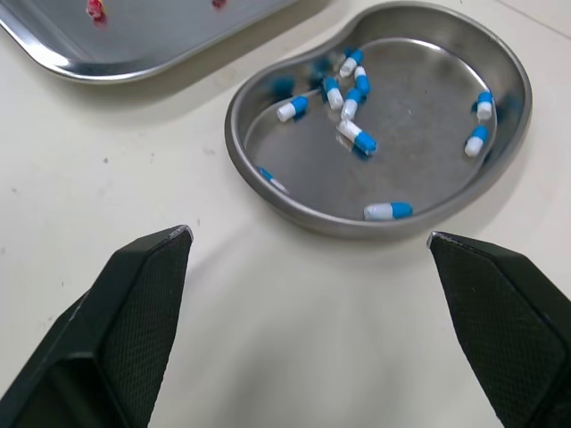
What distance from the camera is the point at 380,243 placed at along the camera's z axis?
165 millimetres

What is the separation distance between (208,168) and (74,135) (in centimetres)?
7.4

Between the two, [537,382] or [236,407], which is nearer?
[537,382]

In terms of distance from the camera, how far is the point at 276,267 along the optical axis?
155mm

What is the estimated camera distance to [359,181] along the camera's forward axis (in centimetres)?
18.1

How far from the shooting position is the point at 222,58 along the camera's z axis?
8.40 inches

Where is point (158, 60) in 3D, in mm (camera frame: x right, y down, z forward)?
(-65, -79, 176)

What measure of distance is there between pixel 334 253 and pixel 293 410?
6.7 centimetres

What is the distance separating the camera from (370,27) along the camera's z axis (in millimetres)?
214

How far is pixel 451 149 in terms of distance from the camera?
19.6cm

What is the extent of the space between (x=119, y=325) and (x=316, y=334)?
3.80 inches

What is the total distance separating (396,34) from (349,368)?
0.205 metres

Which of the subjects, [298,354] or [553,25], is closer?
[298,354]

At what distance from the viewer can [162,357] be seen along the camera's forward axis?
0.078m

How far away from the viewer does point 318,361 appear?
0.137 metres

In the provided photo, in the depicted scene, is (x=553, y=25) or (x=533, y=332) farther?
(x=553, y=25)

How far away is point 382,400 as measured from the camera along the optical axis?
5.09 inches

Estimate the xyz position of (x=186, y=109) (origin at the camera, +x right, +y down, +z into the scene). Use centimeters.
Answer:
(-5.6, -6.0, 19.4)

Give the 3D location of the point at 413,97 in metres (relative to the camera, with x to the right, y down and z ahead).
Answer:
(0.078, -0.072, 0.212)

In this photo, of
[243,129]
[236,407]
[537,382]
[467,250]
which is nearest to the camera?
[537,382]

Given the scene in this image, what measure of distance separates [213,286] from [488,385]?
105 mm

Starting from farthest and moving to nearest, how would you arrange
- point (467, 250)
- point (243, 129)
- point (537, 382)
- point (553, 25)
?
point (553, 25) → point (243, 129) → point (467, 250) → point (537, 382)

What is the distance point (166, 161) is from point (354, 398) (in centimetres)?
13.9
